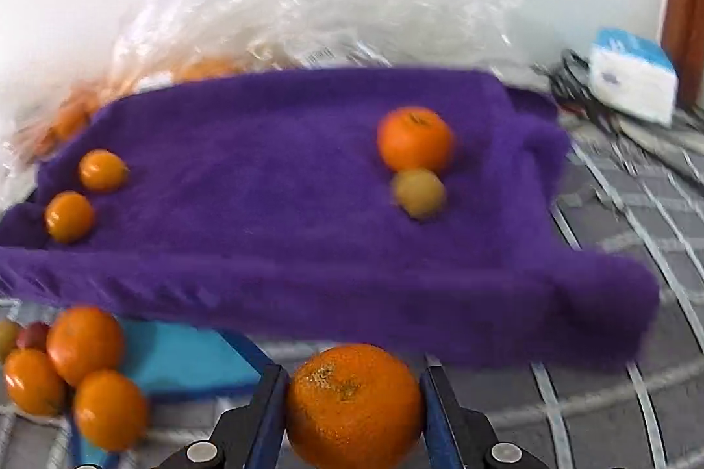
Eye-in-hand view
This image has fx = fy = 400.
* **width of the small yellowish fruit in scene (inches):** 0.9
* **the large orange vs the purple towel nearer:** large orange
